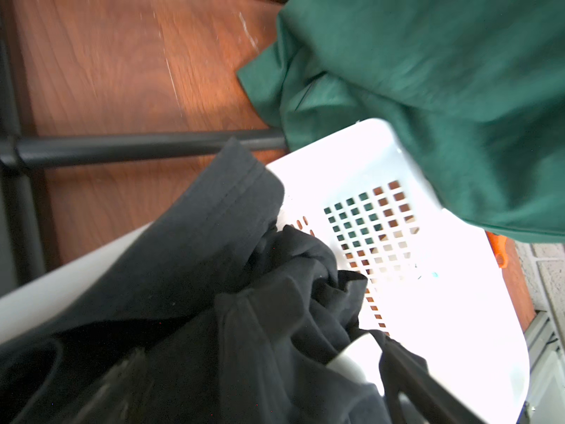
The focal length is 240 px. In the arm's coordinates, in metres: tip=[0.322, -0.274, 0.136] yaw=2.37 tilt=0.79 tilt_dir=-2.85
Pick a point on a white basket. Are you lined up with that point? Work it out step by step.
White basket: pixel (361, 199)
Spot straight below the gripper: (201, 309)
Gap right in the image: about 0.130 m
Gap up in the image: about 0.092 m
Image right, in the arm's axes = (cos(yaw), sin(yaw)) = (cos(2.37), sin(2.37)) = (-0.717, 0.697)
Image up, in the arm's axes = (-sin(yaw), cos(yaw)) = (-0.697, -0.717)
Move = gap right * image right + gap up * image up = 0.130 * (-0.717, 0.697) + 0.092 * (-0.697, -0.717) = (-0.157, 0.025) m
Target = tip + move = (0.322, -0.274) + (-0.157, 0.025) = (0.165, -0.249) m
Distance to move = sqrt((-0.157)^2 + 0.025^2) = 0.159 m
Lined up (within 0.02 m)? 0.159 >= 0.02, so no
